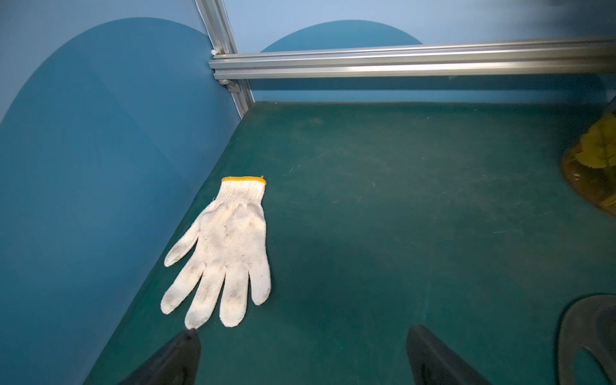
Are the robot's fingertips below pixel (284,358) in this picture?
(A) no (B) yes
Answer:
(A) no
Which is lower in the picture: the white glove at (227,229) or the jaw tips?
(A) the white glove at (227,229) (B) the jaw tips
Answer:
(B) the jaw tips
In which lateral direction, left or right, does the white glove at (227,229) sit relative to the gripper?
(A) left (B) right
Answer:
(A) left
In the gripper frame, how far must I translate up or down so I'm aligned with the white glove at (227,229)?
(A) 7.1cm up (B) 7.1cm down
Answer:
(B) 7.1cm down
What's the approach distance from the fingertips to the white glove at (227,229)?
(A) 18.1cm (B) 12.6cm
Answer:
(A) 18.1cm
